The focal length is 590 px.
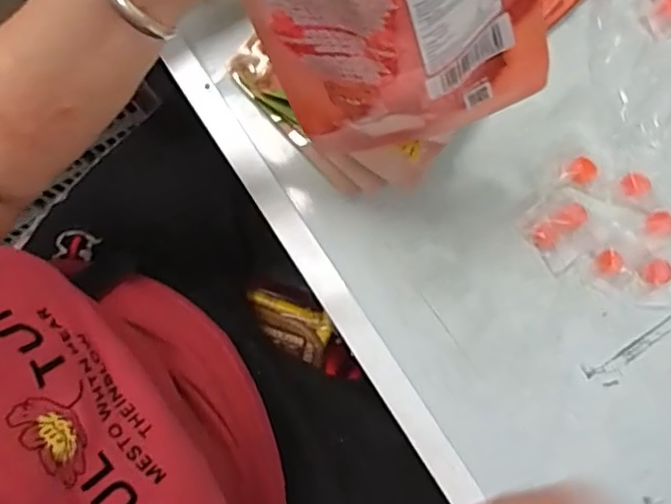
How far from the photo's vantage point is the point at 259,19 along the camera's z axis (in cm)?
28.2

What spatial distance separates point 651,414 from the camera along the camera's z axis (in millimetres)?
457

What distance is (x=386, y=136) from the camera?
0.370 meters

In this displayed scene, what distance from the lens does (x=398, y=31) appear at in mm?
252

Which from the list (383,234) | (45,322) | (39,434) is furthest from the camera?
(383,234)

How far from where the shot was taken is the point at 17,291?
289 millimetres

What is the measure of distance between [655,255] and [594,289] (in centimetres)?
5.4

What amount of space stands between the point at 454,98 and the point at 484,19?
54 millimetres

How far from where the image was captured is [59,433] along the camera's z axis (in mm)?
264

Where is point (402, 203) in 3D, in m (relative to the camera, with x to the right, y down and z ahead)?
(0.054, -0.039, 0.469)

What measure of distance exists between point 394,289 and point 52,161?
0.841 feet

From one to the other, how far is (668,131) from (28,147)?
475 mm

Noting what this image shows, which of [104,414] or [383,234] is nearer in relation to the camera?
[104,414]

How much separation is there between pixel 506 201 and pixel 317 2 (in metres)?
0.271

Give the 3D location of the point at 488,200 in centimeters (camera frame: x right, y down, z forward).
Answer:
(12.5, -4.3, 47.5)

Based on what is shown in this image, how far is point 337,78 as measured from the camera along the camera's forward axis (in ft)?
0.997

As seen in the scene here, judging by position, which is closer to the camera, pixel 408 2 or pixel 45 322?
pixel 408 2

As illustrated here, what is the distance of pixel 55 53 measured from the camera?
0.292 m

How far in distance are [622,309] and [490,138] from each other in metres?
0.173

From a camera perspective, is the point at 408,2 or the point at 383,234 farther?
the point at 383,234

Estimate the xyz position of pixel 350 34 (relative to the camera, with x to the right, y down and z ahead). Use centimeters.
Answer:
(0.7, -10.2, 27.0)

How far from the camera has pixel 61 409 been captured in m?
0.272

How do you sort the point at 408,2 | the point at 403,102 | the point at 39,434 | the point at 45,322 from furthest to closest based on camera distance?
the point at 403,102
the point at 45,322
the point at 39,434
the point at 408,2
